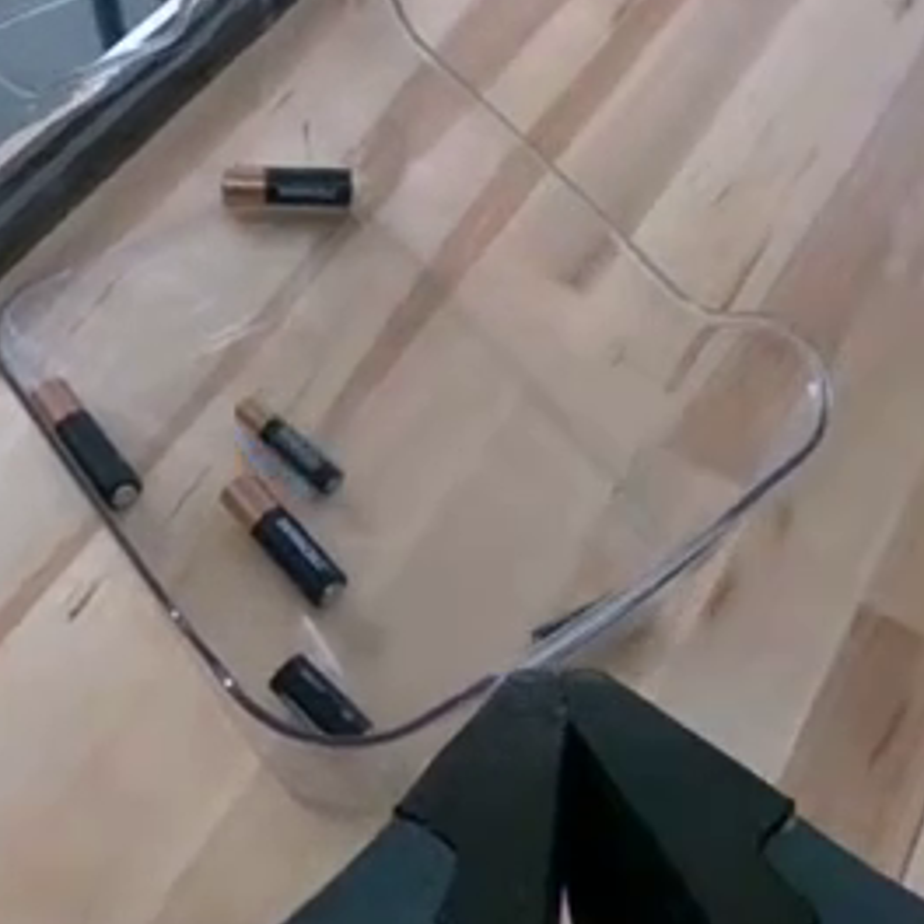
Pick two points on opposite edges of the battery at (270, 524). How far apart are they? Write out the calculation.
Physical size ≈ 5.1 cm
Edges: (232, 481), (335, 596)
Size in pixels = √((335 - 232)² + (596 - 481)²) = 154 px
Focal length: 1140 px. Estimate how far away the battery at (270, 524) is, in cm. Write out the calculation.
Distance from the camera = focal length · physical size / size in pixels = 1140 · 5.1 / 154 = 37.8 cm
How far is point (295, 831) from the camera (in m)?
0.327
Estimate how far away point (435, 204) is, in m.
0.446
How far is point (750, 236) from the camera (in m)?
0.449
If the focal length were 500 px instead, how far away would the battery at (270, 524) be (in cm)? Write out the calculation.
Distance from the camera = focal length · physical size / size in pixels = 500 · 5.1 / 154 = 16.6 cm
